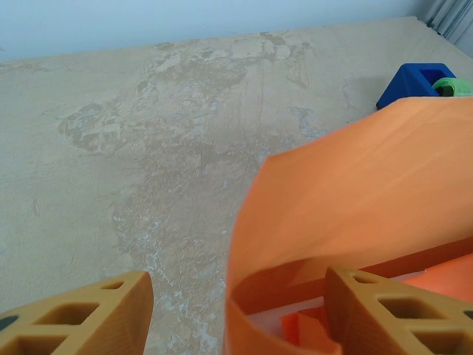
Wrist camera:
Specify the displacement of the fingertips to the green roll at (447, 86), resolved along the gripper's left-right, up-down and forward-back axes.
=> right 0.230 m, up 0.023 m, forward 0.254 m
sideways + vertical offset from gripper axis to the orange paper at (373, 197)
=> right 0.048 m, up 0.021 m
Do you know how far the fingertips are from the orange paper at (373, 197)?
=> about 0.056 m
